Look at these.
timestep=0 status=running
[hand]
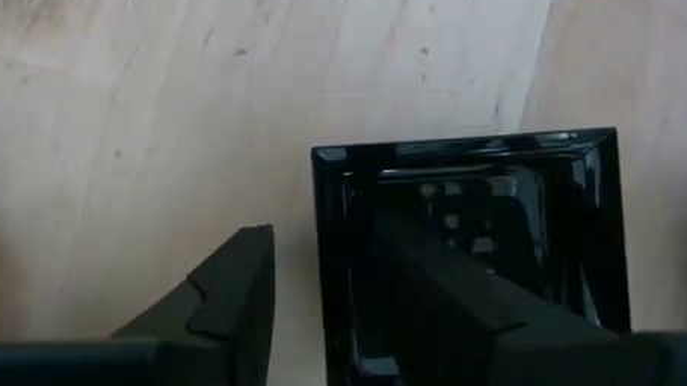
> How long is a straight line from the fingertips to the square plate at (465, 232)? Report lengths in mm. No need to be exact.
31
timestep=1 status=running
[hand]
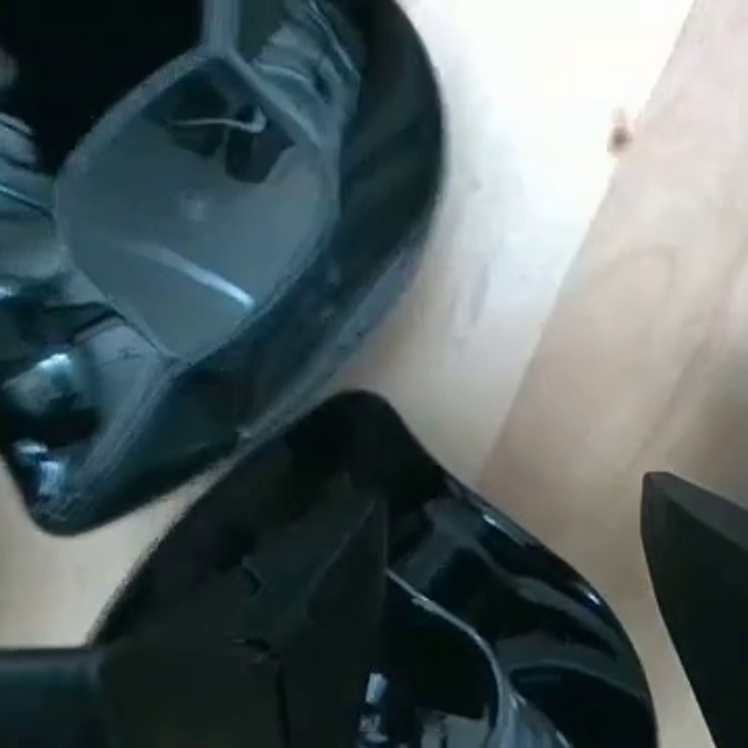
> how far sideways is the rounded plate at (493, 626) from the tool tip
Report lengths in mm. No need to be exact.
3 left
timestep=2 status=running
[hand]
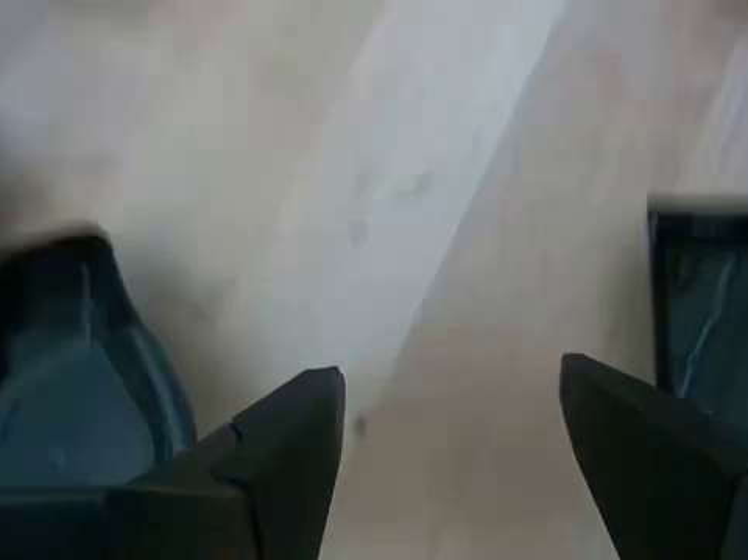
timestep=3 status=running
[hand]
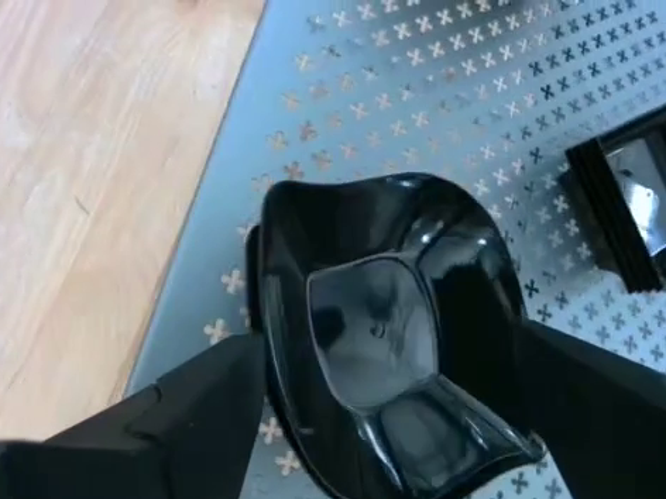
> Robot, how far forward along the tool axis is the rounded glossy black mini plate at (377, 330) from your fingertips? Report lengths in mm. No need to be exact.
16
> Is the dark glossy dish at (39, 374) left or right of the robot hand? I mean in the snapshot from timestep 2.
left
